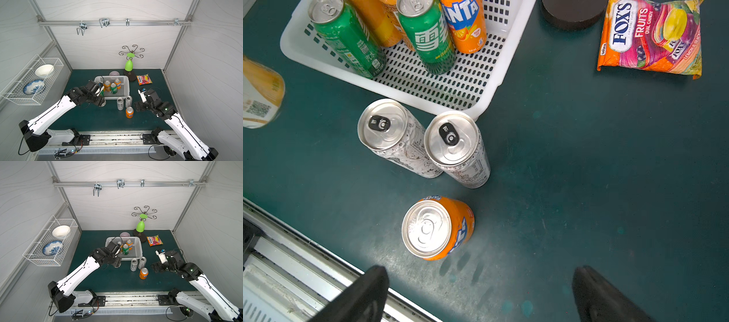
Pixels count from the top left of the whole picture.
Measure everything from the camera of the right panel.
How far ahead, along the approach direction, is the white perforated basket near x=403, y=93 from the gripper fingers (inches)? No need to be exact.
Answer:
Approximately 8 inches.
To center the gripper on the white perforated basket near x=403, y=93, go left or right?
Answer:
Left.
